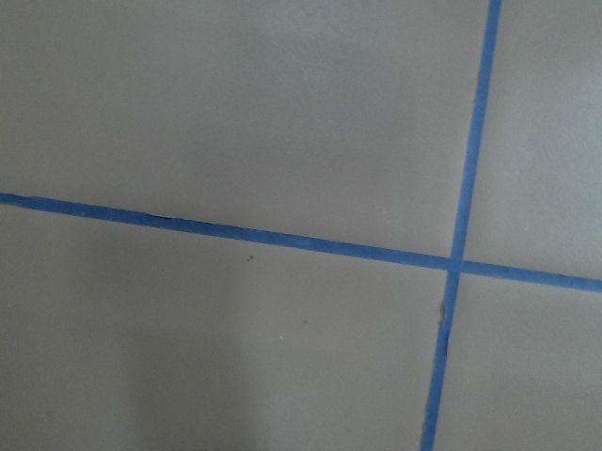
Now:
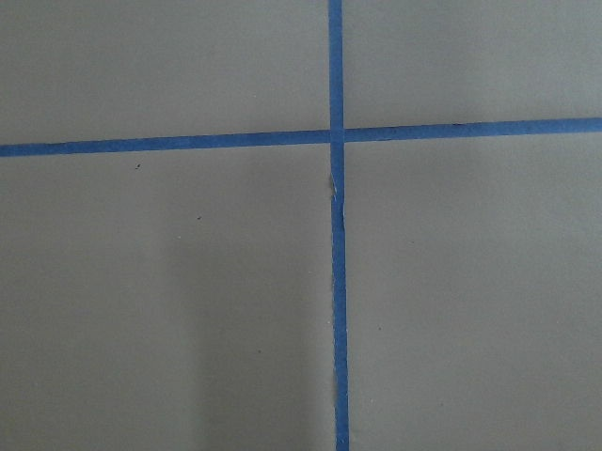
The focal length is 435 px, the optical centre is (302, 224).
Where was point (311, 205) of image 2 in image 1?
[420, 327]
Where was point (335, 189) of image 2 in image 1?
[445, 315]
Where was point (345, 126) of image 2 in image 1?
[464, 257]
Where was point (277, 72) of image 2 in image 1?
[408, 193]
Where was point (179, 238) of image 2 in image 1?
[281, 338]
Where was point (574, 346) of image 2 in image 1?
out of view
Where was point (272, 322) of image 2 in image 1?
[361, 437]
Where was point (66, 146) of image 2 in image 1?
[174, 221]
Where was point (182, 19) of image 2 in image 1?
[324, 120]
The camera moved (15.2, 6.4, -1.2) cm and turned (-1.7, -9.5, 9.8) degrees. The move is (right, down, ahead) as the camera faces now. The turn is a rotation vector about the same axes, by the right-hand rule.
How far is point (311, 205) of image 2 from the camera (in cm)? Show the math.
Same point in image 1: (420, 327)
Lens distortion: small
Without the rotation = (420, 327) rotated by (1.7, 9.5, -9.8) degrees = (517, 291)
Disparity in x = 517 - 311 = 206 px
Pixels from centre = 517 - 302 = 215 px
Depth = (focal length · move right - pixels from centre · move ahead) / disparity = (435 · 15.2 - 215 · (-1.2)) / 206 = (6612 - (-258)) / 206 = 6870 / 206 = 33.3 cm
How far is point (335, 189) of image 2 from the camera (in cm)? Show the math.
Same point in image 1: (445, 315)
Lens distortion: small
Without the rotation = (445, 315) rotated by (1.7, 9.5, -9.8) degrees = (543, 274)
Disparity in x = 543 - 335 = 208 px
Pixels from centre = 543 - 302 = 241 px
Depth = (focal length · move right - pixels from centre · move ahead) / disparity = (435 · 15.2 - 241 · (-1.2)) / 208 = (6612 - (-289.2)) / 208 = 6901.2 / 208 = 33.2 cm
